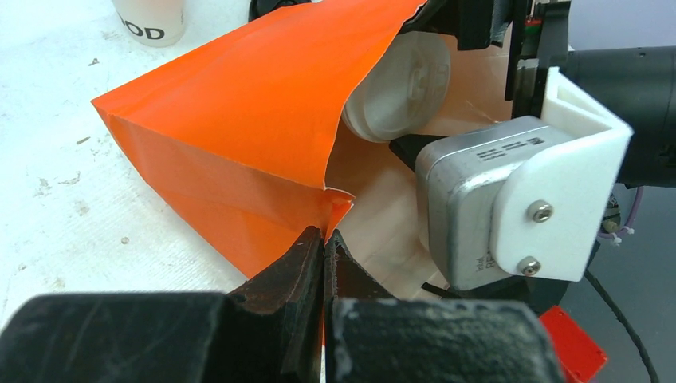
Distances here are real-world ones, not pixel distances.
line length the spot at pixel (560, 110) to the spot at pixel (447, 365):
10 cm
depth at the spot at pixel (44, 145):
32 cm
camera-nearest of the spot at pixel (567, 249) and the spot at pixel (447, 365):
The spot at pixel (447, 365)
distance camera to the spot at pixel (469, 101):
25 cm
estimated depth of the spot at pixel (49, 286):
29 cm
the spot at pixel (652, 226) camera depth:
52 cm
